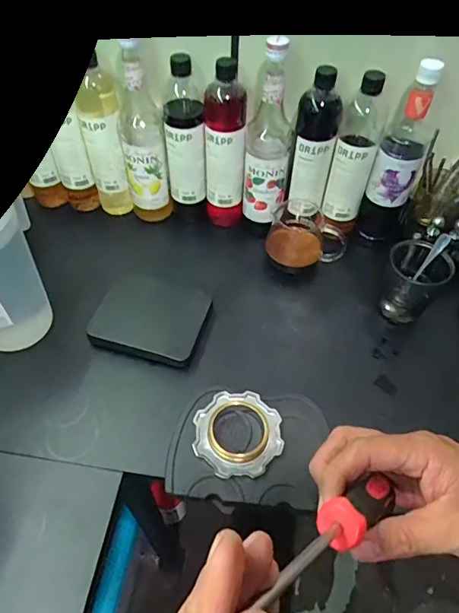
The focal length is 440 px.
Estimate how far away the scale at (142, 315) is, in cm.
65.7
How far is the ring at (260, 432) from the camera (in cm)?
56.3
